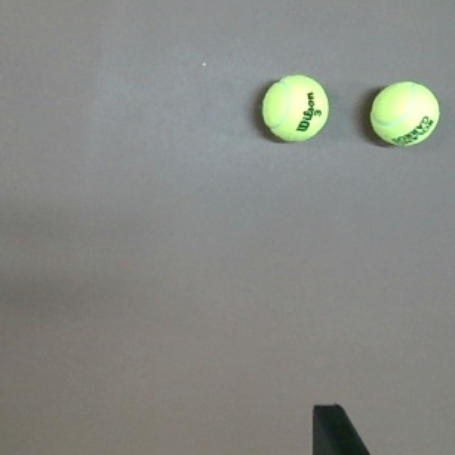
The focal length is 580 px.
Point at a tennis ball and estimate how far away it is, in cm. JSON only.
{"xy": [295, 101], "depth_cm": 57.8}
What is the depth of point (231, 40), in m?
0.625
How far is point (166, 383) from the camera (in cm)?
65.3
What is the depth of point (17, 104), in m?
0.612
